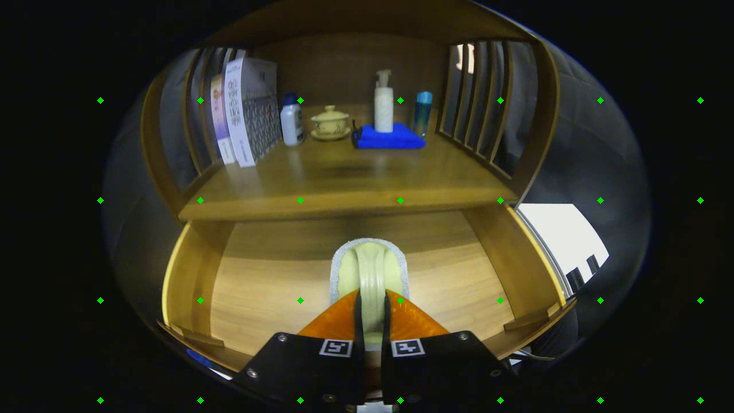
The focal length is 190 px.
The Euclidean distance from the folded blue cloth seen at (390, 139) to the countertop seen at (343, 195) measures 7.8 in.
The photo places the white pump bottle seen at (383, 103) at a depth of 13.3 in.
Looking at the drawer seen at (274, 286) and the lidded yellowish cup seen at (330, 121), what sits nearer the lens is the drawer.
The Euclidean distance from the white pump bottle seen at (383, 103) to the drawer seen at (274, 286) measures 17.4 in.
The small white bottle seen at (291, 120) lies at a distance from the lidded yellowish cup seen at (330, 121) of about 3.0 in.
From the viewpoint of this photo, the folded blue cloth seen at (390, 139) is 13.3 in away.
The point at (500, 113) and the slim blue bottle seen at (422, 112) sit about 7.1 in from each other.
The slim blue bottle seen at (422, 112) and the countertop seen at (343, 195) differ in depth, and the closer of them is the countertop.
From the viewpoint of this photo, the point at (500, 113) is 9.0 in away.
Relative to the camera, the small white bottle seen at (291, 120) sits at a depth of 11.5 in.
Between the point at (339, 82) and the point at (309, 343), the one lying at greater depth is the point at (339, 82).
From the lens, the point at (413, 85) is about 14.5 in away.
